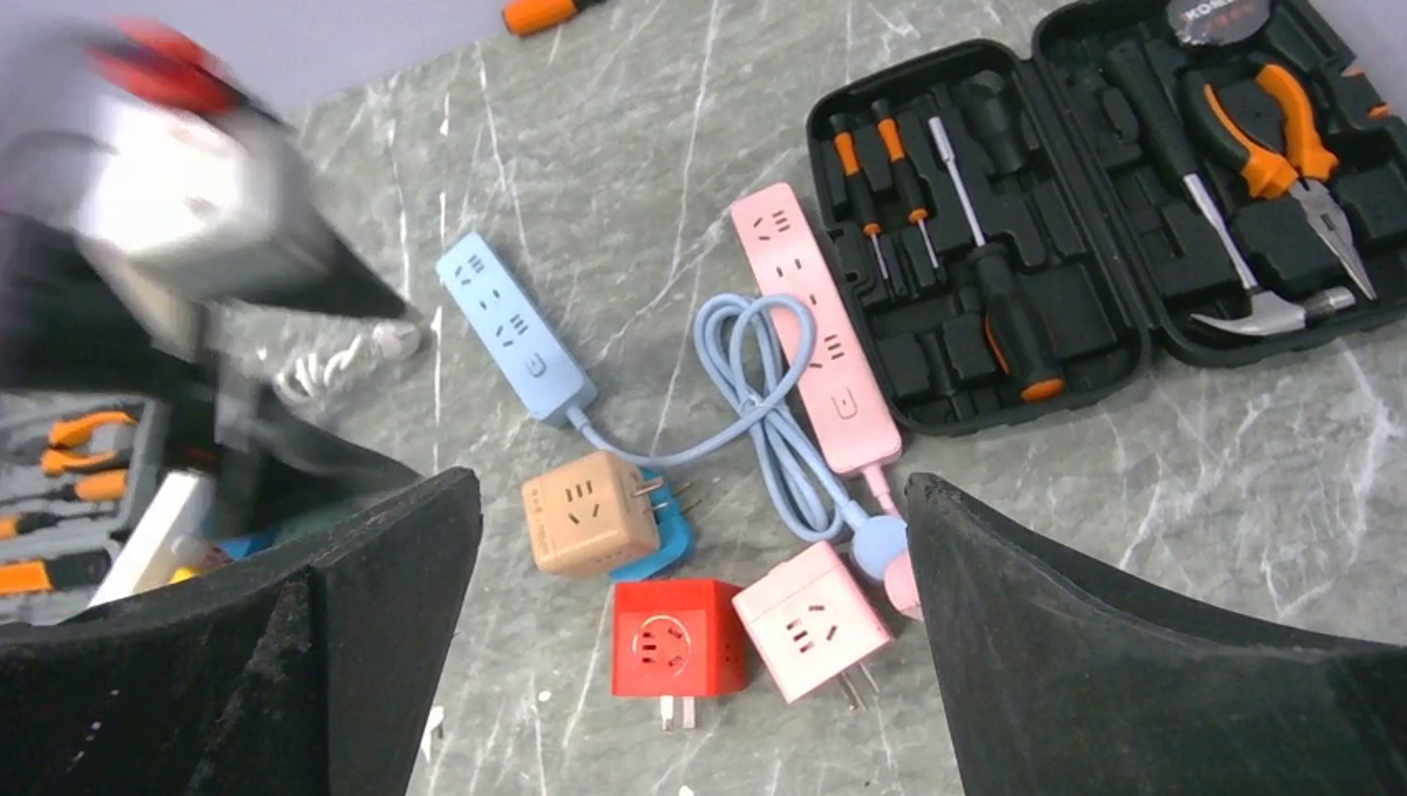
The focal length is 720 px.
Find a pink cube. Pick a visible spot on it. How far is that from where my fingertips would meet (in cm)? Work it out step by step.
Where the fingertips would meet: pixel (688, 485), depth ≈ 14.9 cm
Pink cube: pixel (808, 622), depth ≈ 35.9 cm
Ahead = object depth - fingertip depth = 35.9 - 14.9 = 21.0 cm
Right of the fingertips ≈ 5.2 cm
Down from the fingertips ≈ 9.5 cm
Total distance = √(ahead² + right² + down²) = √(21.0² + 5.2² + 9.5²) = 23.6 cm
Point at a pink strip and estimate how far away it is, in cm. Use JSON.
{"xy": [820, 340], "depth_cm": 44.0}
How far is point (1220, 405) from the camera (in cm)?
39.0
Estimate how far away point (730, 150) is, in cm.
54.0
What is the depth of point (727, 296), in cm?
48.3
